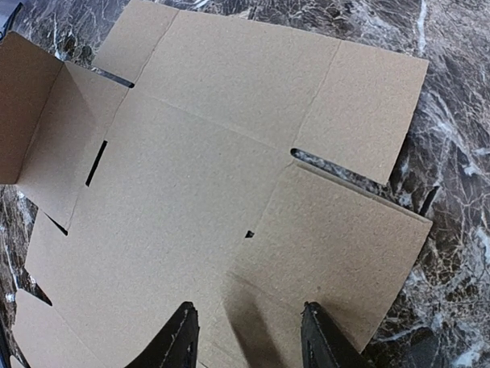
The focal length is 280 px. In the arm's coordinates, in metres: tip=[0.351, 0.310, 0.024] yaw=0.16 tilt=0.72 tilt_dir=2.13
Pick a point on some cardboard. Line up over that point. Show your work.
Cardboard: at (196, 172)
Where the gripper would land: (260, 307)
Gap right in the image ≈ -0.030 m
Gap up in the image ≈ 0.059 m
Image right, in the arm's axes = (cos(yaw), sin(yaw)) = (cos(0.16), sin(0.16)) = (0.987, 0.159)
Image up, in the arm's axes = (-sin(yaw), cos(yaw)) = (-0.159, 0.987)
Move = gap right * image right + gap up * image up = -0.030 * (0.987, 0.159) + 0.059 * (-0.159, 0.987) = (-0.039, 0.053) m
New position = tip + move = (0.351, 0.310) + (-0.039, 0.053) = (0.312, 0.363) m
Distance to move = sqrt((-0.039)^2 + 0.053^2) = 0.066 m
Lined up before moving (within 0.02 m)? 0.066 >= 0.02, so no
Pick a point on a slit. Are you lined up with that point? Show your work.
Slit: at (105, 144)
Where the gripper would land: (260, 307)
Gap right in the image ≈ -0.097 m
Gap up in the image ≈ 0.082 m
Image right, in the arm's axes = (cos(yaw), sin(yaw)) = (cos(0.16), sin(0.16)) = (0.987, 0.159)
Image up, in the arm's axes = (-sin(yaw), cos(yaw)) = (-0.159, 0.987)
Move = gap right * image right + gap up * image up = -0.097 * (0.987, 0.159) + 0.082 * (-0.159, 0.987) = (-0.109, 0.066) m
New position = tip + move = (0.351, 0.310) + (-0.109, 0.066) = (0.242, 0.376) m
Distance to move = sqrt((-0.109)^2 + 0.066^2) = 0.127 m
Lined up (within 0.02 m)? 0.127 >= 0.02, so no
